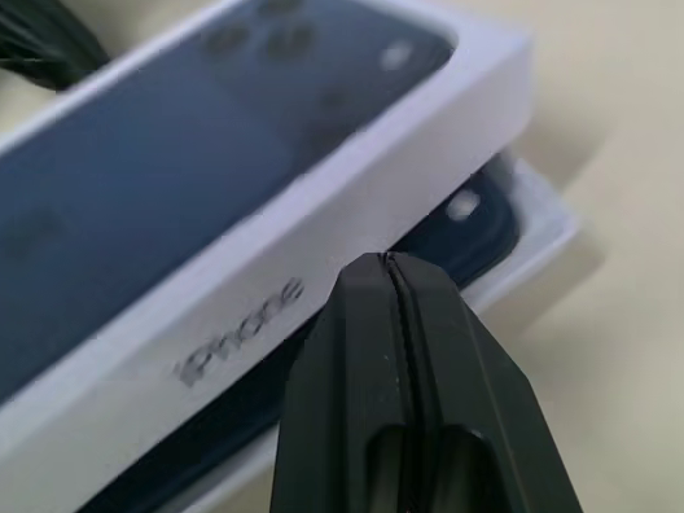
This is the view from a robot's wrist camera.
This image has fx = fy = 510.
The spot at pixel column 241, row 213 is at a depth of 9 cm.
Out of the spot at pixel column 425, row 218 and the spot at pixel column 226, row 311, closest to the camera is the spot at pixel column 226, row 311.
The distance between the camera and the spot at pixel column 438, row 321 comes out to 7 cm.
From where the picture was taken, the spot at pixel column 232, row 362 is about 10 cm away.
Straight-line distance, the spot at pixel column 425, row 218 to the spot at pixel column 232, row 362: 5 cm.
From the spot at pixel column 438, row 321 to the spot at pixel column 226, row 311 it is 4 cm.
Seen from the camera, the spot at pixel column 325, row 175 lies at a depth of 9 cm.
